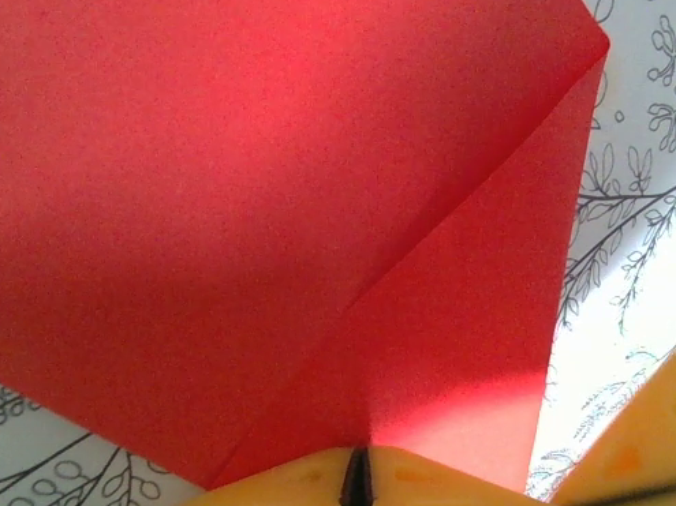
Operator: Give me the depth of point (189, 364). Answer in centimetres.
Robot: Looks like 7.1 centimetres.
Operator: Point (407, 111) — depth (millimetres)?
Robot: 80 millimetres, roughly.
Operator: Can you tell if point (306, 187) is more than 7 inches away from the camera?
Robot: no
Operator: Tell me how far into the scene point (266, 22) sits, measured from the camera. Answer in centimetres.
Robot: I'd say 6.6 centimetres.
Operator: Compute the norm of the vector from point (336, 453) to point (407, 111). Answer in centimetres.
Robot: Roughly 5.4 centimetres in a straight line.
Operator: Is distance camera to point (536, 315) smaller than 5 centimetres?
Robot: no
